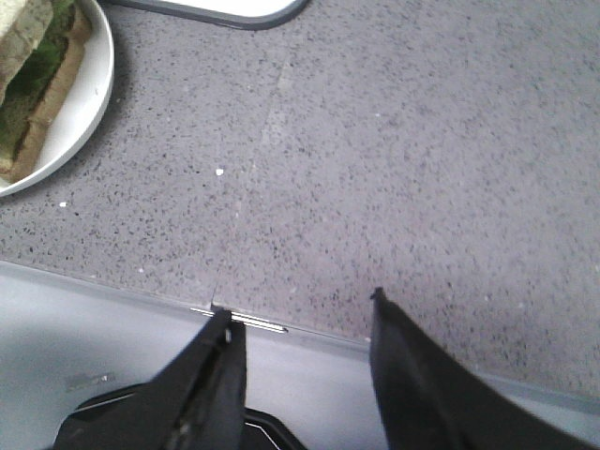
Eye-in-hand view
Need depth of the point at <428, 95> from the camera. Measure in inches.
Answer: 12.4
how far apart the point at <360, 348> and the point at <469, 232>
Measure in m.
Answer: 0.098
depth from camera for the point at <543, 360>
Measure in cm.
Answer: 26.2
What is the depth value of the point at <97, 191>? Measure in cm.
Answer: 30.3
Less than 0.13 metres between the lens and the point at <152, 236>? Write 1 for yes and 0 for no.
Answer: 0
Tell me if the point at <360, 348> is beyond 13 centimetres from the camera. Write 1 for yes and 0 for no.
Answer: 1
